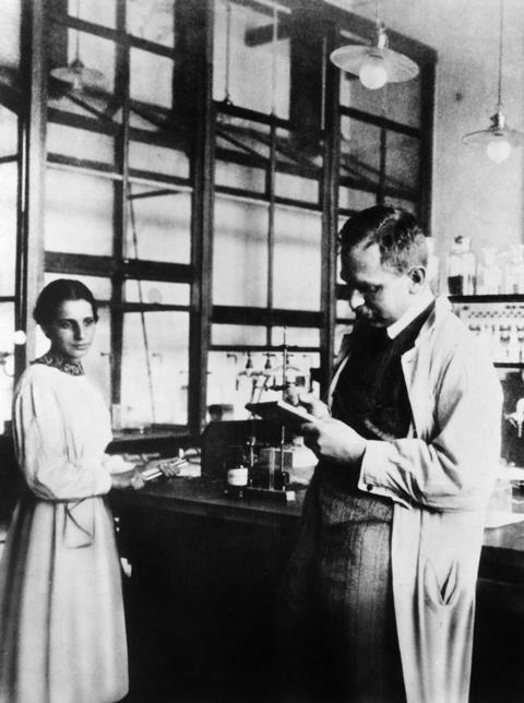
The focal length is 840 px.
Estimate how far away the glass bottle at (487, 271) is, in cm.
546.9
